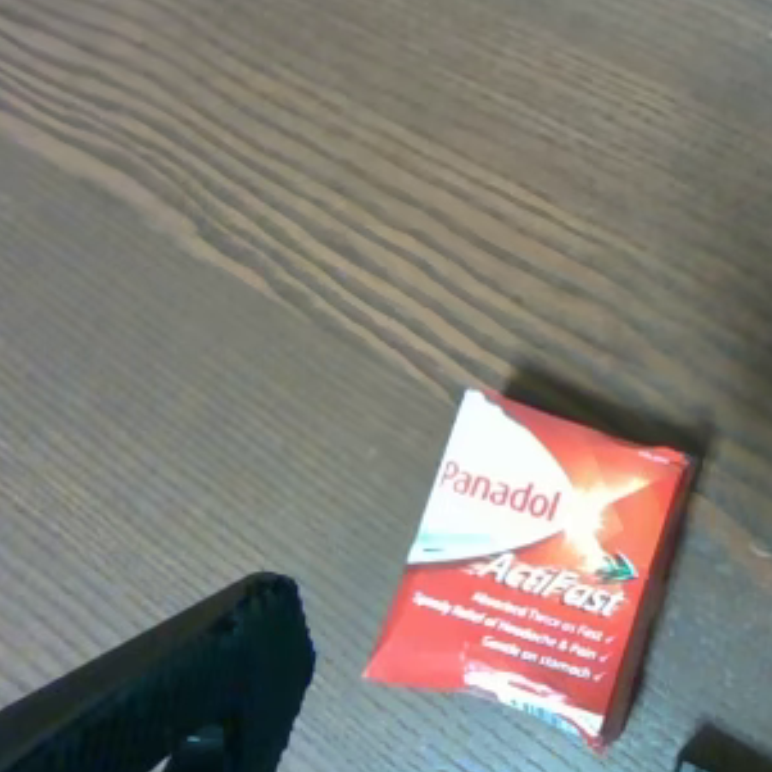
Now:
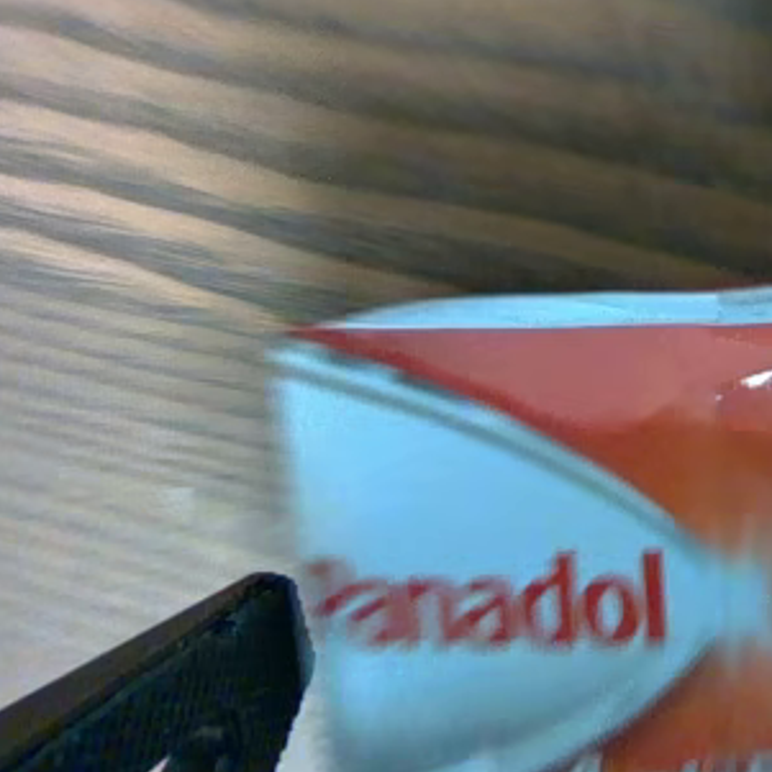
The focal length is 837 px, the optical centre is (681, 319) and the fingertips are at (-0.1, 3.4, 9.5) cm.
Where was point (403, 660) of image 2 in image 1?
[466, 500]
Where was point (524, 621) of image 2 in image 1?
[510, 500]
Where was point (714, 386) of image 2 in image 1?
[598, 449]
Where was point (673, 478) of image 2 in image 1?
[575, 471]
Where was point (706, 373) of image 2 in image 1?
[598, 444]
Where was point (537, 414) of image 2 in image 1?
[541, 438]
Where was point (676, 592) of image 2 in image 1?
[561, 506]
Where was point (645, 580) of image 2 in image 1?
[553, 499]
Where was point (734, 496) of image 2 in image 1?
[592, 483]
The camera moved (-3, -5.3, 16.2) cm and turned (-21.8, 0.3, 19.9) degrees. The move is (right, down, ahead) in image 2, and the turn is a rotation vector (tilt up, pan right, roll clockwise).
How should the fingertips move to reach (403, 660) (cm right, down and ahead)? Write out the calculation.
In image 1: (466, 500)
Lens distortion: small
Corrected for the turn = (466, 500) rotated by (21.8, -0.3, -19.9) degrees = (485, 246)
Disparity in y = 246 - 660 = -414 px
Pixels from centre = 246 - 319 = -73 px
Depth = (focal length × move down - pixels from centre × move ahead) / disparity = (837 × (-5.3) - (-73) × 16.2) / (-414) = (-4436.1 - (-1182.6)) / (-414) = -3253.5 / (-414) = 7.9 cm
Right of the camera = (x - centre x) × depth / focal length = (403 - 681) × 7.9 / 837 = -2.6 cm
Down from the camera = (y - centre y) × depth / focal length = (660 - 319) × 7.9 / 837 = 3.2 cm
Offset = (right, down, depth) - fingertips = (-2.6, 3.2, 7.9) - (-0.1, 3.4, 9.5) = (-2.5, -0.2, -1.6) cm
Between the fingers? maybe
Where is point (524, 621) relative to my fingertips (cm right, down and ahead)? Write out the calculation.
In image 1: (510, 500)
Lens distortion: small
Corrected for the turn = (510, 500) rotated by (21.8, -0.3, -19.9) degrees = (525, 231)
Disparity in y = 231 - 621 = -390 px
Pixels from centre = 231 - 319 = -88 px
Depth = (focal length × move down - pixels from centre × move ahead) / disparity = (837 × (-5.3) - (-88) × 16.2) / (-390) = (-4436.1 - (-1425.6)) / (-390) = -3010.5 / (-390) = 7.7 cm
Right of the camera = (x - centre x) × depth / focal length = (524 - 681) × 7.7 / 837 = -1.4 cm
Down from the camera = (y - centre y) × depth / focal length = (621 - 319) × 7.7 / 837 = 2.8 cm
Offset = (right, down, depth) - fingertips = (-1.4, 2.8, 7.7) - (-0.1, 3.4, 9.5) = (-1.3, -0.6, -1.8) cm
Between the fingers? maybe
